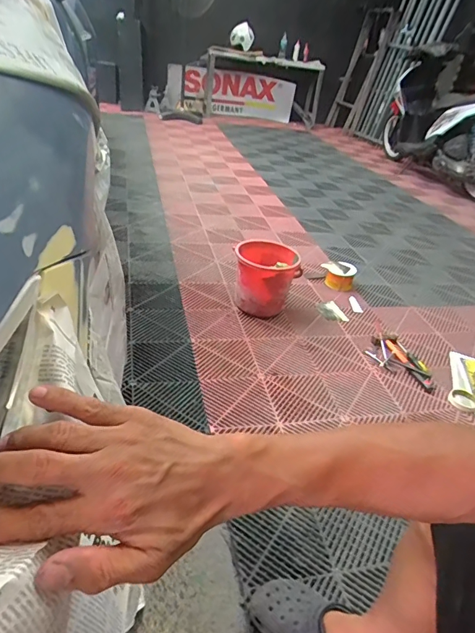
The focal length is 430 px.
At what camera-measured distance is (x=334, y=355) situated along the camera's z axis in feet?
4.981

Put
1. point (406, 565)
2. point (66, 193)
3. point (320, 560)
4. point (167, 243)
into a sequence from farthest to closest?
1. point (167, 243)
2. point (320, 560)
3. point (406, 565)
4. point (66, 193)

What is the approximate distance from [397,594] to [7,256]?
595mm

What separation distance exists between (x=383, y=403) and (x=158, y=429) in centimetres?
115.8

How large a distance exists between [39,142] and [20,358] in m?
0.218

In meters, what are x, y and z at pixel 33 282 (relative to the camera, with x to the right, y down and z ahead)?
(-0.163, -0.027, 0.340)

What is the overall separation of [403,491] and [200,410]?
0.916 m

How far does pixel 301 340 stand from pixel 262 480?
1.253 meters

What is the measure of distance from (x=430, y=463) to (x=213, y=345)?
3.776ft

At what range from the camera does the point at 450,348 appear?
5.445 feet

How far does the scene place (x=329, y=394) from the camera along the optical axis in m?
1.321

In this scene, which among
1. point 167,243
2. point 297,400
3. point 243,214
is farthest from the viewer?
point 243,214

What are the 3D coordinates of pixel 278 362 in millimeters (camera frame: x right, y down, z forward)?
(135, 153, 1416)

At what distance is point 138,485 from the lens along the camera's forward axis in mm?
275

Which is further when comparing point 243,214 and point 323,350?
point 243,214

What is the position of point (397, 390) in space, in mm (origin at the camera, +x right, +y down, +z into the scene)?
(524, 243, 1387)

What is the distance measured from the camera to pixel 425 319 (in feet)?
6.032

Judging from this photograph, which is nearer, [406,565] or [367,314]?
[406,565]

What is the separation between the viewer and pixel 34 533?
0.846ft

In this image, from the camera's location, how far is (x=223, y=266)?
1989 millimetres

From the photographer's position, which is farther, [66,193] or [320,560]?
[320,560]

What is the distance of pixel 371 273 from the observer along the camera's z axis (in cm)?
222.1

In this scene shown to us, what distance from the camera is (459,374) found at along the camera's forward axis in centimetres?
149.4
